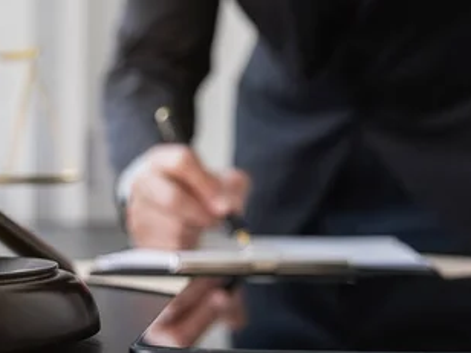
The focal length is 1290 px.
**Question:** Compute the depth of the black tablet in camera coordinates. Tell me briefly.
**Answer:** It's roughly 0.65m from the lens.

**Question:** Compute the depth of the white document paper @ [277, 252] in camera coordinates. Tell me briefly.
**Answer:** It's roughly 0.97m from the lens.

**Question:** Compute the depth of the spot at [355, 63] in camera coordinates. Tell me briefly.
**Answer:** It's roughly 1.32m from the lens.

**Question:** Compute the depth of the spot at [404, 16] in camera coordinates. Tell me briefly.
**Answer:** It's roughly 1.30m from the lens.

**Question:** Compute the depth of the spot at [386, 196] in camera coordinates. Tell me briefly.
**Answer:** It's roughly 1.39m from the lens.

